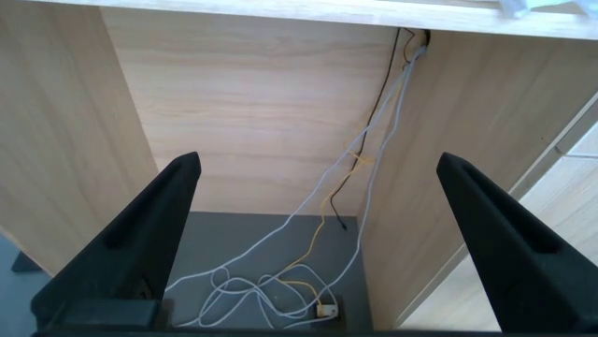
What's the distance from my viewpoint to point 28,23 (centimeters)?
52.3
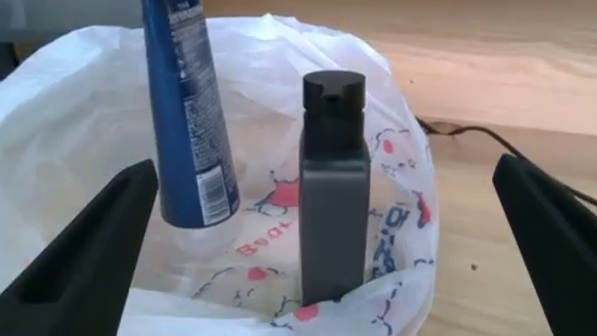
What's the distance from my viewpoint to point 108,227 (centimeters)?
9.1
